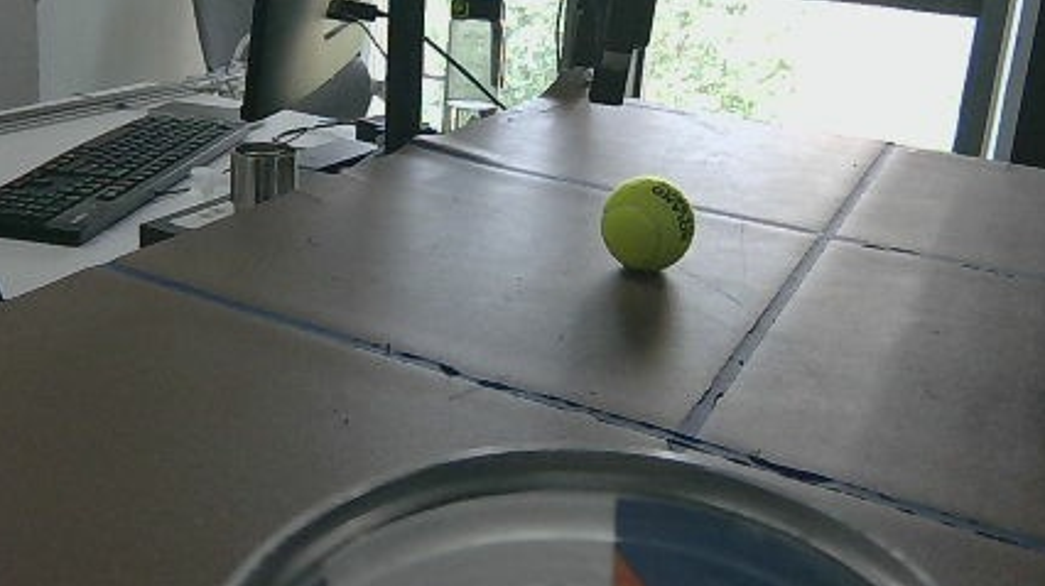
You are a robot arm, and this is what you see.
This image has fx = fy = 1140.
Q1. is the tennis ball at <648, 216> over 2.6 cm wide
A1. Yes

